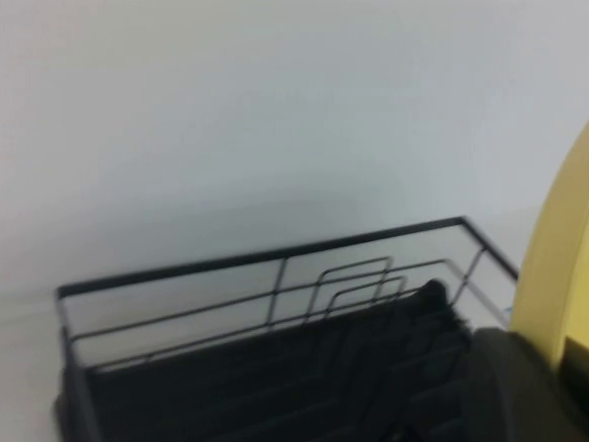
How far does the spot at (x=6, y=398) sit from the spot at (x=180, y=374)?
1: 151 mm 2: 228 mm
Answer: 1
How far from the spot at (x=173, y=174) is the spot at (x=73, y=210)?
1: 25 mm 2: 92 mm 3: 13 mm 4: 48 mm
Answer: 2
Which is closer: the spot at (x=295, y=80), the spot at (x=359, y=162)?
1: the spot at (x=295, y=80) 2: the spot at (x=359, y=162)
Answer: 1
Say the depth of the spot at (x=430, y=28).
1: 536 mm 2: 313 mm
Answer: 1
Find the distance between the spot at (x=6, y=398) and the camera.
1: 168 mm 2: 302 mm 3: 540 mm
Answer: 3
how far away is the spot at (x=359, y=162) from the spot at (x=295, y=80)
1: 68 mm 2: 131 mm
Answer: 2
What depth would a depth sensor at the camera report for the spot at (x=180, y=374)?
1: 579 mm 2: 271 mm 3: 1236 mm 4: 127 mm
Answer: 1
